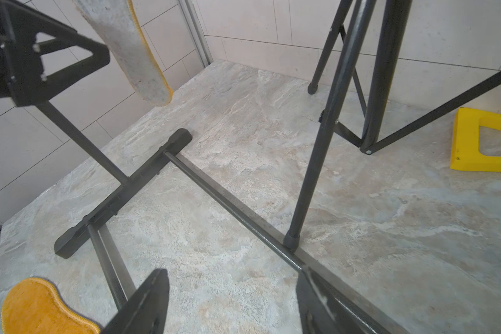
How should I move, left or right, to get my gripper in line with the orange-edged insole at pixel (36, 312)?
Left, that's it.
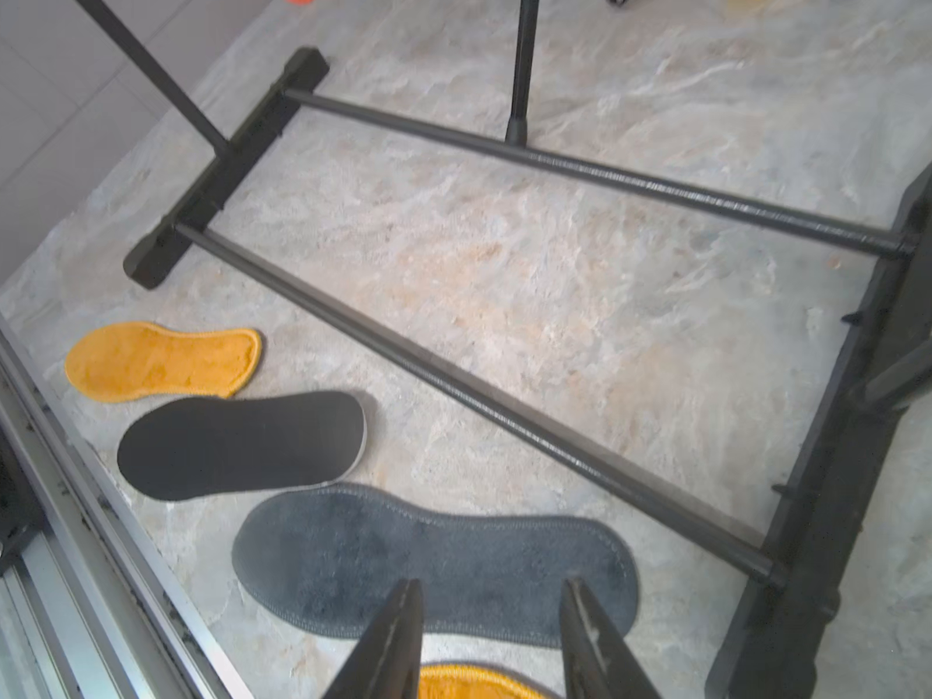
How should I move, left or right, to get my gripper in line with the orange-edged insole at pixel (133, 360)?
Left, that's it.
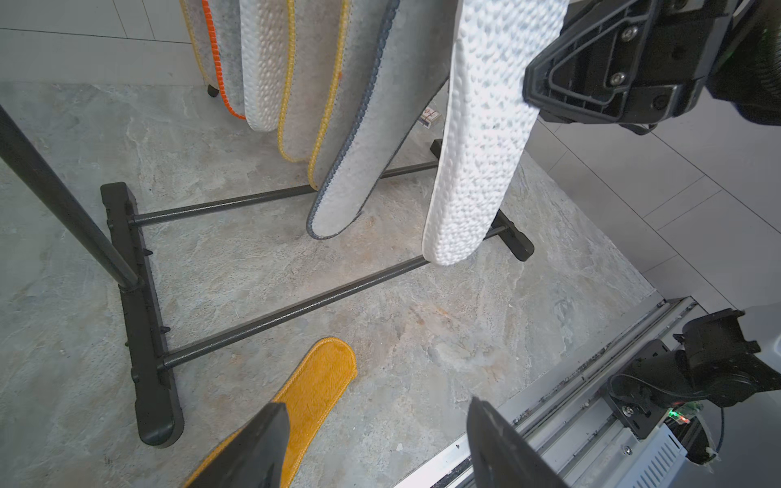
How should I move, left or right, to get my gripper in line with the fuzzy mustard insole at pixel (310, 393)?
Left, that's it.
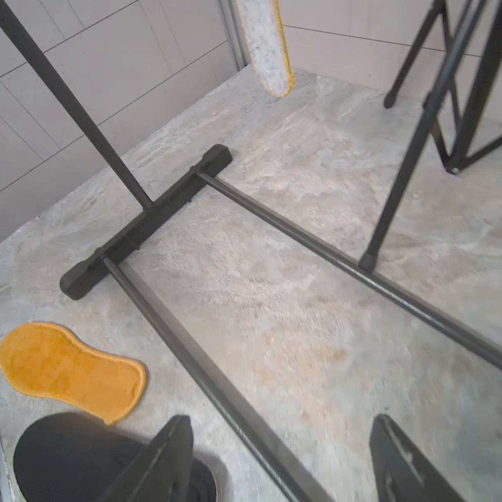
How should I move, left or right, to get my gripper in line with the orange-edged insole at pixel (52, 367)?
Left, that's it.
